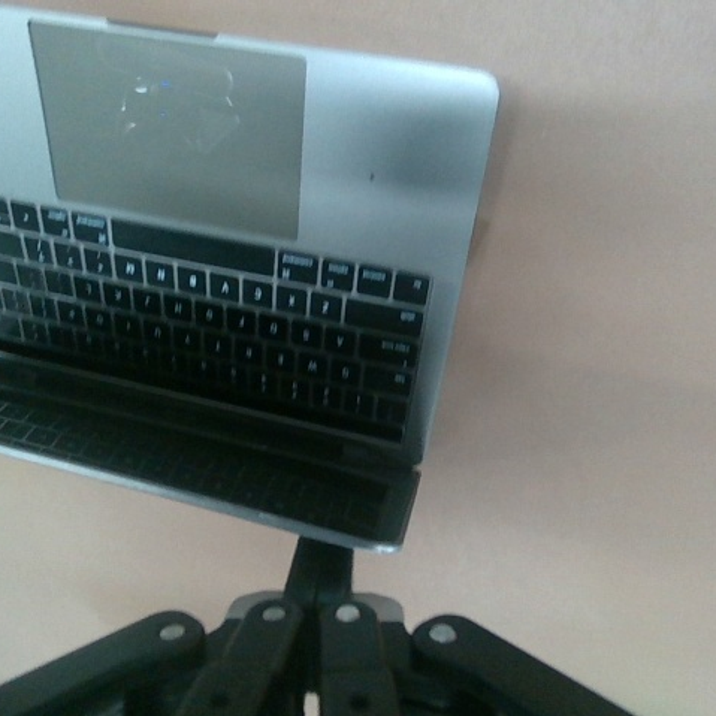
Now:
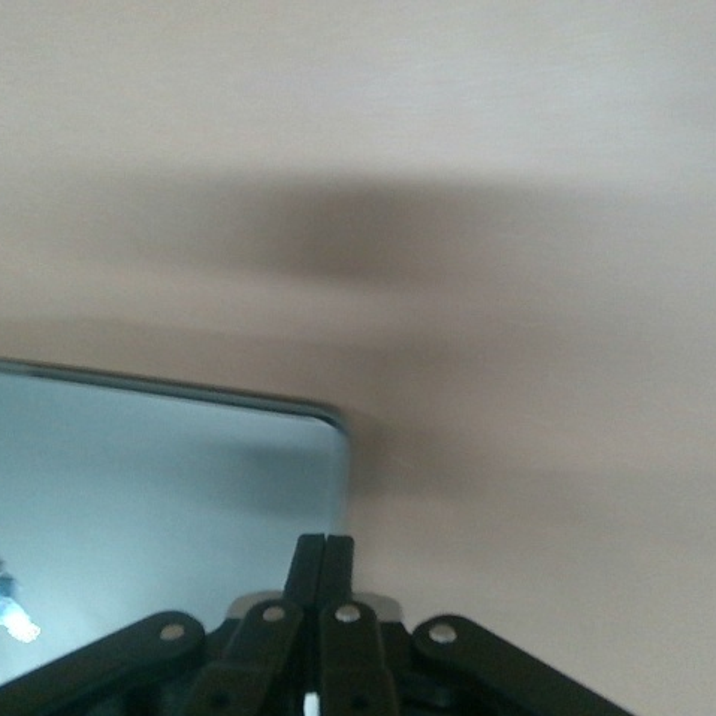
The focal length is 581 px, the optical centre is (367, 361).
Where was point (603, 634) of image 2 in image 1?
[708, 315]
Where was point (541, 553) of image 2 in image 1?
[665, 231]
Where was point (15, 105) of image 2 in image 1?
out of view
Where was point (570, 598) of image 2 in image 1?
[684, 278]
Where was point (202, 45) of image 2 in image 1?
out of view
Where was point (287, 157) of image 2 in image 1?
out of view
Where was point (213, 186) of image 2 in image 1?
out of view
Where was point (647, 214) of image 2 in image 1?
out of view
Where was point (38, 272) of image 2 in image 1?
out of view
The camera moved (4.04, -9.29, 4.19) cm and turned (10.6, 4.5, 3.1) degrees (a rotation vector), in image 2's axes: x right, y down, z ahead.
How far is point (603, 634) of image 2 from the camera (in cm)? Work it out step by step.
Match in image 1: (708, 315)
Lens distortion: small
Corrected for the turn = (708, 315) rotated by (-10.6, -4.5, -3.1) degrees = (649, 406)
Disparity in y = 406 − 634 = -228 px
Pixels from centre = 406 − 361 = 45 px
Depth = (focal length × move down − pixels from centre × move ahead) ÷ disparity = (581 × (-9.29) − 45 × 4.19) ÷ (-228) = (-5397.49 − 188.55) ÷ (-228) = -5586.04 ÷ (-228) = 24.5 cm
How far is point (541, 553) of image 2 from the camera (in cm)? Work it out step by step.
Match in image 1: (665, 231)
Lens distortion: small
Corrected for the turn = (665, 231) rotated by (-10.6, -4.5, -3.1) degrees = (599, 329)
Disparity in y = 329 − 553 = -224 px
Pixels from centre = 329 − 361 = -32 px
Depth = (focal length × move down − pixels from centre × move ahead) ÷ disparity = (581 × (-9.29) − (-32) × 4.19) ÷ (-224) = (-5397.49 − (-134.08)) ÷ (-224) = -5263.41 ÷ (-224) = 23.5 cm
